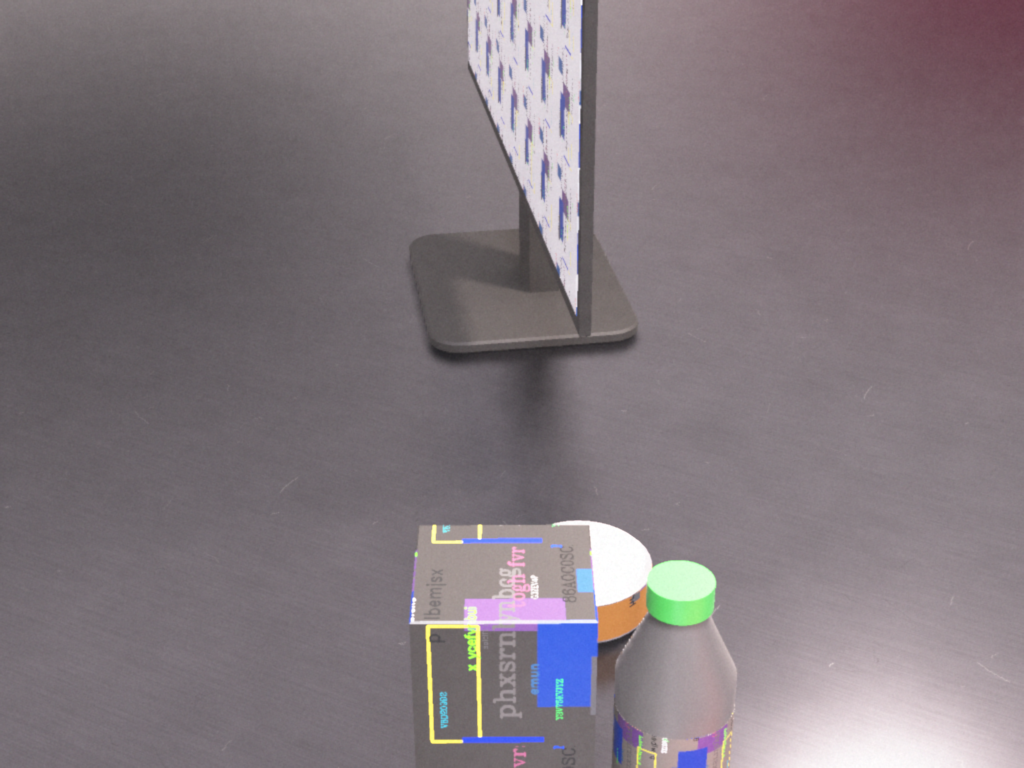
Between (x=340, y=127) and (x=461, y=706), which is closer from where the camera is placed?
(x=461, y=706)

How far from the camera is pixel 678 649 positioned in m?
0.68

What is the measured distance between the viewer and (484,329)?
124.3 centimetres

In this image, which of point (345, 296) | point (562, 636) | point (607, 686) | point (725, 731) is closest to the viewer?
point (562, 636)

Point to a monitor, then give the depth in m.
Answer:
(554, 180), 1.073 m

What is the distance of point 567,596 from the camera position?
61.7 cm

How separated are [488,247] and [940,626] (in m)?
0.60

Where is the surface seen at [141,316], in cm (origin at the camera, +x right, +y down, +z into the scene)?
(-30.6, -5.6, 128.9)

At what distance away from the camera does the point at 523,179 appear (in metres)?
1.22

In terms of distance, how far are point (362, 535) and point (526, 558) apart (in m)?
0.38

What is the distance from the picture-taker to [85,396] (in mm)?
1171

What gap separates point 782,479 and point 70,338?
0.58m

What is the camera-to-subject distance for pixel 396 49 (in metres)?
1.94

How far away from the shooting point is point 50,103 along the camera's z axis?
1.77 meters

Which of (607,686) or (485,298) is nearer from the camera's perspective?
(607,686)

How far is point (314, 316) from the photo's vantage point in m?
1.29

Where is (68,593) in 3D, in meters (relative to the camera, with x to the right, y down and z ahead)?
(-0.271, 0.128, 0.955)

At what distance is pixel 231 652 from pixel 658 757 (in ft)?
1.00
